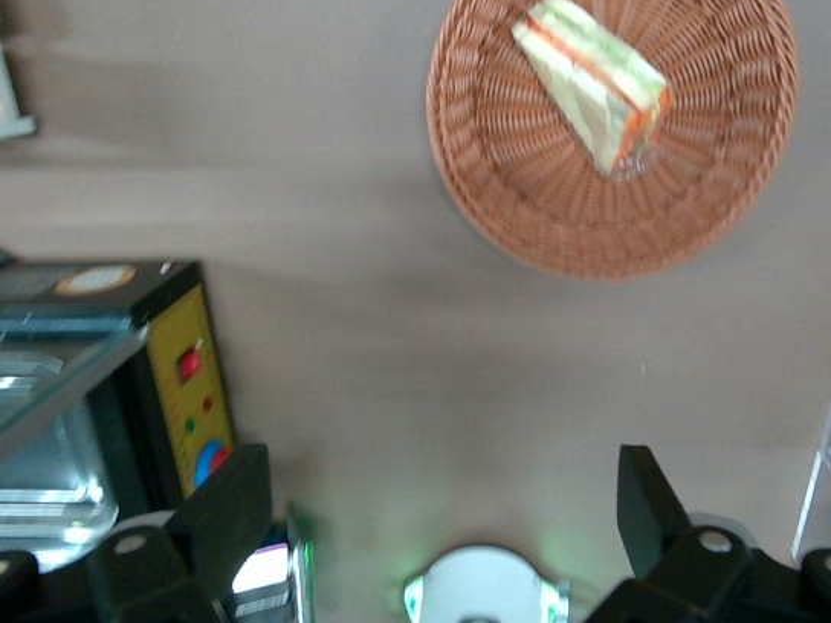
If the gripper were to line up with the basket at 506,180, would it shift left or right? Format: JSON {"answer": "right"}
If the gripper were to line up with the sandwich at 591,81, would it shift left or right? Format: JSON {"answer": "right"}
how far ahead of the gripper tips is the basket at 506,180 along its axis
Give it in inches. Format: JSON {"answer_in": 15.2}
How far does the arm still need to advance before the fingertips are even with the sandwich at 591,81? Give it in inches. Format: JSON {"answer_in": 11.0}
